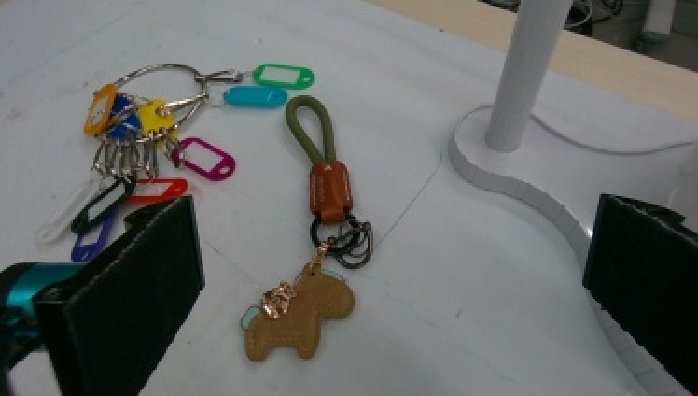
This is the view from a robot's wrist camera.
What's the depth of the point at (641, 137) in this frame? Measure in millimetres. 244
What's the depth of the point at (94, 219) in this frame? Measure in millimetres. 239
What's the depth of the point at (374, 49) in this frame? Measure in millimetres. 318
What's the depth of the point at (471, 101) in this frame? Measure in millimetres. 278
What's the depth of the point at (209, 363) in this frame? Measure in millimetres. 196
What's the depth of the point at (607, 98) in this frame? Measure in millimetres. 269
